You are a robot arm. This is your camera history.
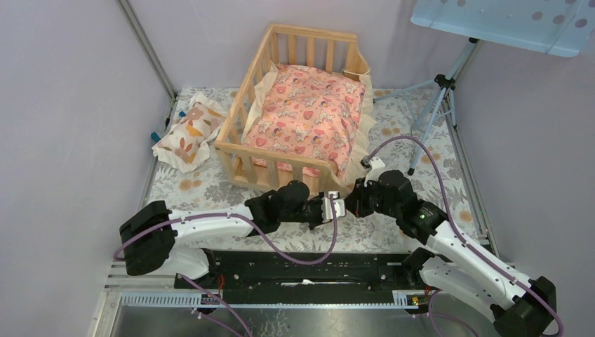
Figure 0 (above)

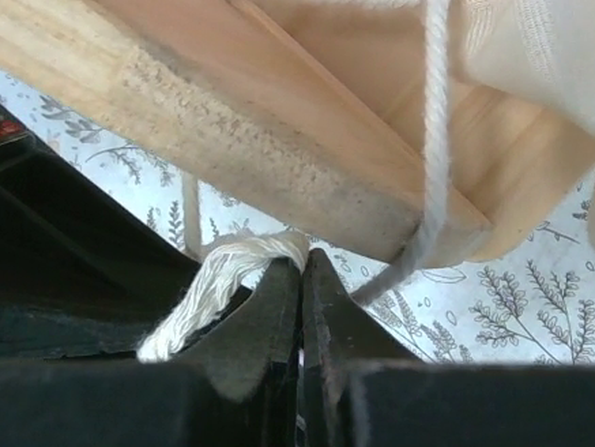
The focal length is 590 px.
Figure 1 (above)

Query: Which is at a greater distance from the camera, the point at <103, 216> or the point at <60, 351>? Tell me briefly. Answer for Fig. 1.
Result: My answer is the point at <103, 216>.
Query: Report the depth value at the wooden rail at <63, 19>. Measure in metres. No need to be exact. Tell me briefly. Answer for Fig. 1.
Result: 0.08 meters, roughly.
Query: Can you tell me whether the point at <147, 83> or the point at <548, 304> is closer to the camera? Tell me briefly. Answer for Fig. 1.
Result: Closer: the point at <147, 83>
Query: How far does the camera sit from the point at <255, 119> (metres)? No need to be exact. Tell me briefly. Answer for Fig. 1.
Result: Its depth is about 0.09 meters.
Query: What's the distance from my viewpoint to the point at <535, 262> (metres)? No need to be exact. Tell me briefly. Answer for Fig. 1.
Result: 0.26 meters.
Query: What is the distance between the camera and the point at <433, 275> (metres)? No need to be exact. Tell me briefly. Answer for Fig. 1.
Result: About 0.28 meters from the camera.
